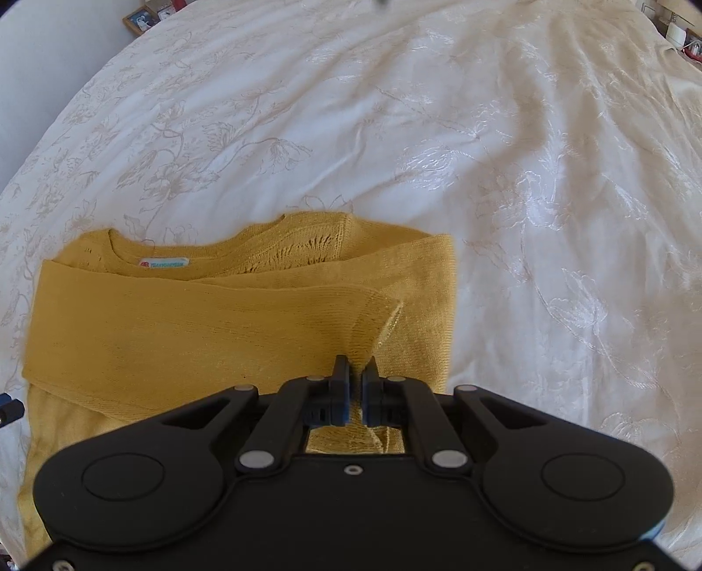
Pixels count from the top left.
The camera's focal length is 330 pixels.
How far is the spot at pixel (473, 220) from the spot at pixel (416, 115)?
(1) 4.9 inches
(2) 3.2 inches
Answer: (1) 4.9 inches
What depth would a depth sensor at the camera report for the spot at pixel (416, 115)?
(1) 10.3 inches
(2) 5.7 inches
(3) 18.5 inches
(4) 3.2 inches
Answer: (1) 10.3 inches
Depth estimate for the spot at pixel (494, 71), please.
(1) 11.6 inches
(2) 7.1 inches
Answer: (1) 11.6 inches
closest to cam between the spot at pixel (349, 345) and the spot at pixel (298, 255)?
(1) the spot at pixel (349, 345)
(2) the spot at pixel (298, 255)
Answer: (1) the spot at pixel (349, 345)
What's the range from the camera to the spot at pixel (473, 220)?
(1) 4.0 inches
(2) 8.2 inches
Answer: (2) 8.2 inches
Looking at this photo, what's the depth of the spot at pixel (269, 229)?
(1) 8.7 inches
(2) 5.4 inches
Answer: (1) 8.7 inches
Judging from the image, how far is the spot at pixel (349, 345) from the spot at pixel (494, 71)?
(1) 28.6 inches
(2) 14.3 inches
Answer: (2) 14.3 inches
